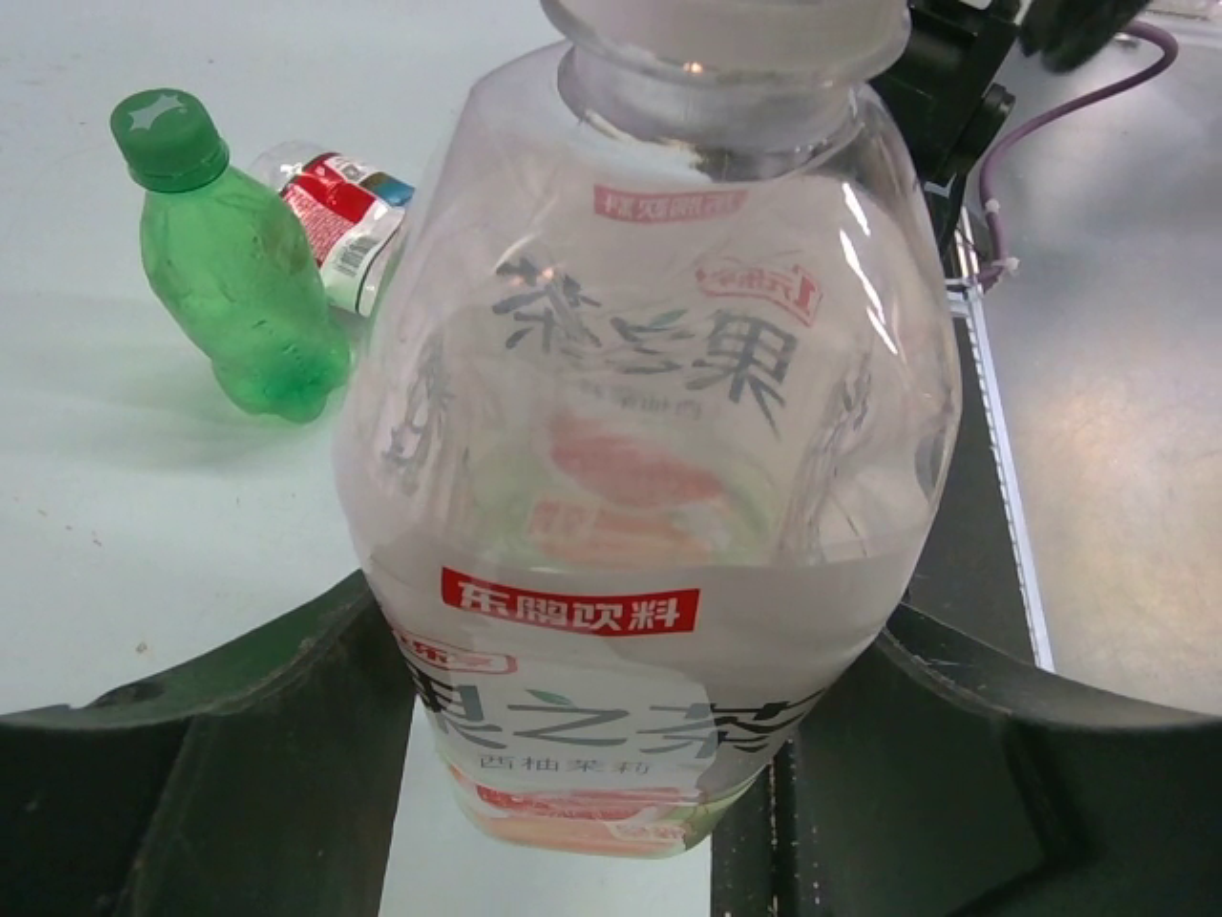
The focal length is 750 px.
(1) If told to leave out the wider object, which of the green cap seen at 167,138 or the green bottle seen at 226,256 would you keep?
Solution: The green cap.
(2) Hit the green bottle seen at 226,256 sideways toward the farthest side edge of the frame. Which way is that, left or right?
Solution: Right.
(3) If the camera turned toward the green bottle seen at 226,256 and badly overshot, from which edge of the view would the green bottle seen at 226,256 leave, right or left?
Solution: Right.
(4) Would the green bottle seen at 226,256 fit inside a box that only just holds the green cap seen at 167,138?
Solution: No.
